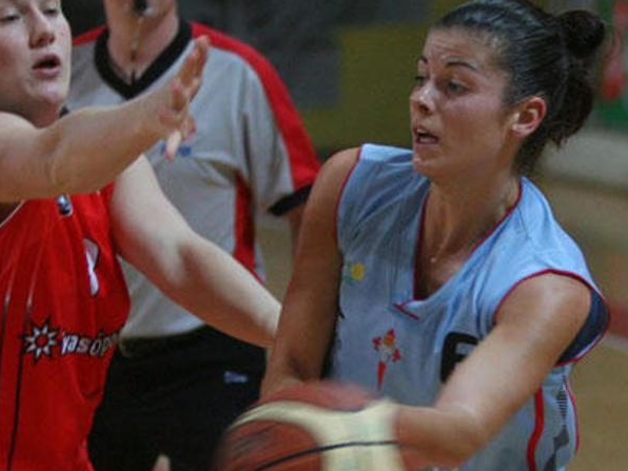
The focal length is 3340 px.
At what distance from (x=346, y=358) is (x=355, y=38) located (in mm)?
24946

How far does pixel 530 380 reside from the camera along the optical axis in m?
5.11

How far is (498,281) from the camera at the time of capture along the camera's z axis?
536 cm

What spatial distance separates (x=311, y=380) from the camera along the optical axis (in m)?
5.66

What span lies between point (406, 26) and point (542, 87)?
25511 millimetres

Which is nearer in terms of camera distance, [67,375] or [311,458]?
[311,458]

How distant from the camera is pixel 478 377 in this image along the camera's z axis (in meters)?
4.99

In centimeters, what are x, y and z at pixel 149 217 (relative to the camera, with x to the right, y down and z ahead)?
(-32, -3, 650)

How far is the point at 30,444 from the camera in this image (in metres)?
6.03

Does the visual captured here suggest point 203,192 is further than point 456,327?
Yes

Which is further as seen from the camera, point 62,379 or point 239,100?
point 239,100

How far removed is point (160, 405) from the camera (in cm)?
826

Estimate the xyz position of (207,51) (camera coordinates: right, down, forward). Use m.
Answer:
(-0.16, -0.27, 4.91)

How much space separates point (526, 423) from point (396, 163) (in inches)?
22.9

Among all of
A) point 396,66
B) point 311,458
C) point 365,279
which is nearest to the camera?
point 311,458

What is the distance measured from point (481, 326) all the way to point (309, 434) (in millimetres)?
616

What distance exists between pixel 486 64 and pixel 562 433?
65 centimetres

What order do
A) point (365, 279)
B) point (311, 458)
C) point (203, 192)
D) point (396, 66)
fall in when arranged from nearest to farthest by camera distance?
point (311, 458), point (365, 279), point (203, 192), point (396, 66)

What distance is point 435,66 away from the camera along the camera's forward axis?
547cm

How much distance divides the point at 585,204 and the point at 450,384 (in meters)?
20.1

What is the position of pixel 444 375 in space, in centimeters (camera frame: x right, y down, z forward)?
(21, 23, 548)

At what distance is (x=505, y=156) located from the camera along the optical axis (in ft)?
18.5

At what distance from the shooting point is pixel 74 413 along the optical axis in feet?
20.2
